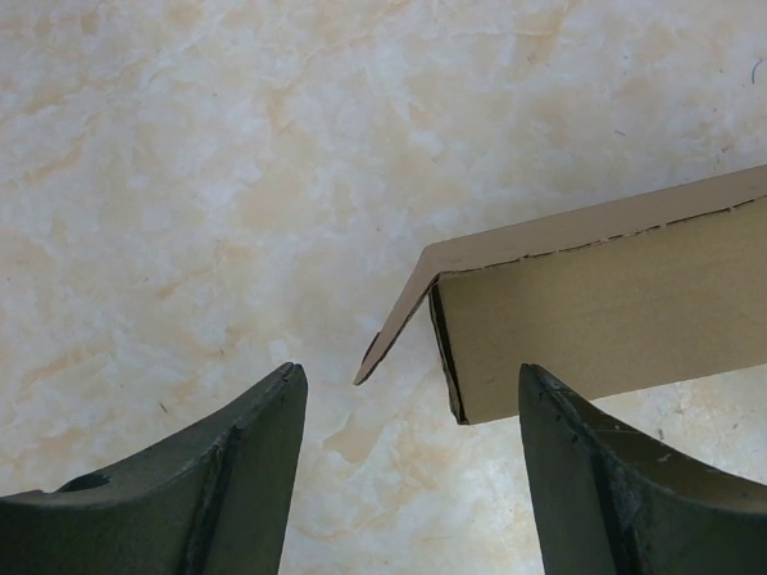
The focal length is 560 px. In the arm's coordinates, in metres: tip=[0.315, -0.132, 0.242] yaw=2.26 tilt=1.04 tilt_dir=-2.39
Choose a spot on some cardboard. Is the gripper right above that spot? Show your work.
Cardboard: pixel (766, 263)
Spot straight below the gripper: (444, 393)
Gap right in the picture ≈ 0.118 m
Gap up in the picture ≈ 0.040 m
Picture right, in the arm's axes = (cos(yaw), sin(yaw)) = (cos(2.26), sin(2.26)) = (-0.636, 0.772)
Picture up, in the arm's axes = (-sin(yaw), cos(yaw)) = (-0.772, -0.636)
Move = gap right × picture right + gap up × picture up = 0.118 × (-0.636, 0.772) + 0.040 × (-0.772, -0.636) = (-0.106, 0.066) m
Target = tip + move = (0.315, -0.132) + (-0.106, 0.066) = (0.209, -0.066) m
Length of the move = √((-0.106)² + 0.066²) = 0.125 m
Lined up (within 0.02 m)? 0.125 ≥ 0.02, so no
